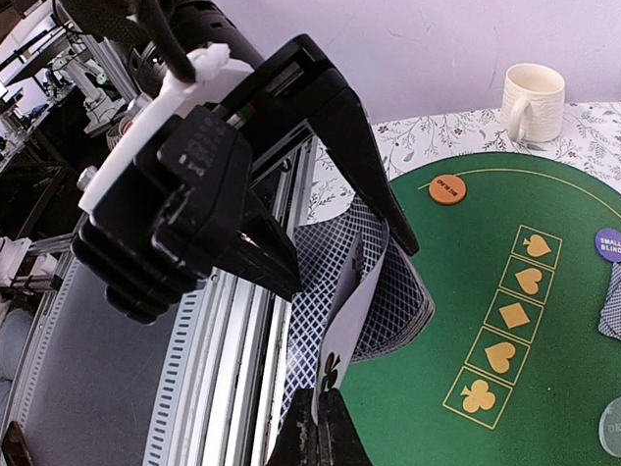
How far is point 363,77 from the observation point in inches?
21.08

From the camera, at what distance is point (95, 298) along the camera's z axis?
1.668ft

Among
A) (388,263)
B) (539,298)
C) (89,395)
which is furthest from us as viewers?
(89,395)

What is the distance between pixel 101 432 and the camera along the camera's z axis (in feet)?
1.136

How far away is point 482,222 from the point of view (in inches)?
14.27

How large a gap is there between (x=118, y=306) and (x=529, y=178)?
46.2cm

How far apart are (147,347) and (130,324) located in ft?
0.204

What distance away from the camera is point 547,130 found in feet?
1.251

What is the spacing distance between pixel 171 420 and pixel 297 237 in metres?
0.311

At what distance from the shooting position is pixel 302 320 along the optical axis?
144 mm

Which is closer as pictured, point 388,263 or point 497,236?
point 388,263

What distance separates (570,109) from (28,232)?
3548 mm

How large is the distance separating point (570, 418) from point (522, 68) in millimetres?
463

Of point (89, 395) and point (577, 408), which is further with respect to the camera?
point (89, 395)

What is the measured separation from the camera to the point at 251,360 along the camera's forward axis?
358 millimetres

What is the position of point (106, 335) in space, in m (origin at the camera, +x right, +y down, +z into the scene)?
(-0.325, 0.163, 0.449)

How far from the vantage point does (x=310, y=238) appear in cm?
18.1

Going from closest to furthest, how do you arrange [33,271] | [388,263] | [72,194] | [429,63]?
1. [388,263]
2. [429,63]
3. [33,271]
4. [72,194]

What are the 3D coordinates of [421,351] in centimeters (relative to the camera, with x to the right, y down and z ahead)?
(10.8, 11.7, 30.2)

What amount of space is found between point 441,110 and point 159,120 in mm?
602

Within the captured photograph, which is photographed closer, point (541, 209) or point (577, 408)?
point (577, 408)

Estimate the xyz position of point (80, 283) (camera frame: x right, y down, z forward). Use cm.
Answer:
(-45.5, 10.0, 55.2)

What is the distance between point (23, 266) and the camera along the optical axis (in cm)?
66.7
